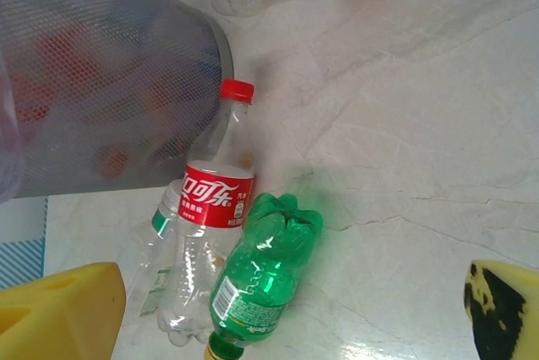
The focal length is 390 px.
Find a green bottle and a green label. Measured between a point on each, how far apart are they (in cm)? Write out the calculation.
Green bottle: at (257, 282), depth ≈ 29.1 cm
Green label: at (259, 319), depth ≈ 29.8 cm
Gap in the image plane ≈ 3.1 cm
Depth gap = 29.8 - 29.1 = 0.7 cm
Distance = √(gap in the image plane² + depth gap²) = √(3.1² + 0.7²) = 3.2 cm
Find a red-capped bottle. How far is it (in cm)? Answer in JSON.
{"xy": [219, 170], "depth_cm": 34.3}
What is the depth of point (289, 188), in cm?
34.6
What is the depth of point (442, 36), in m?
0.27
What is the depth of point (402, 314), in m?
0.27
